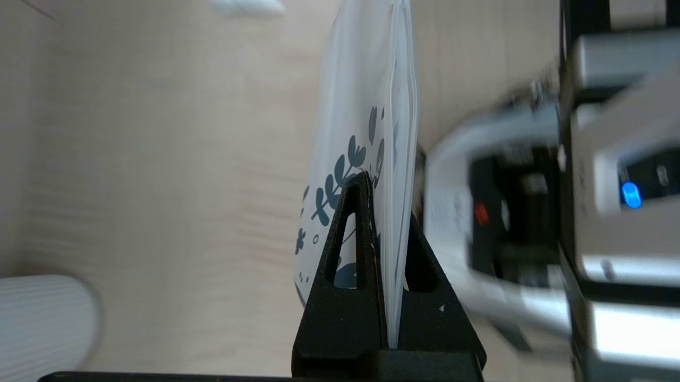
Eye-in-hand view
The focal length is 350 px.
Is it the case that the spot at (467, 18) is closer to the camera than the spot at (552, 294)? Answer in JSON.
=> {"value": false}
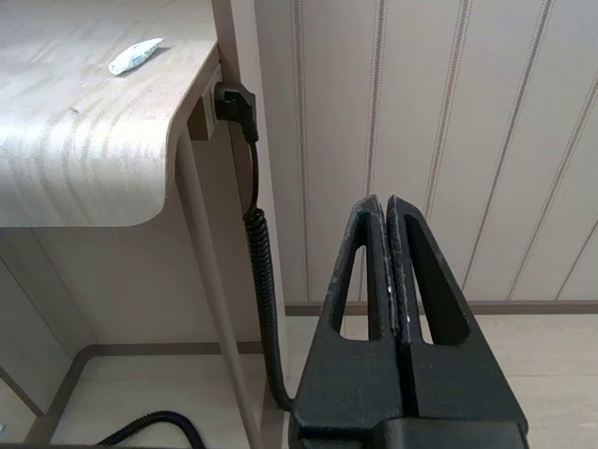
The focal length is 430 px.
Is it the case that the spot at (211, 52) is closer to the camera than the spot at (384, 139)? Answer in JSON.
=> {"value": true}
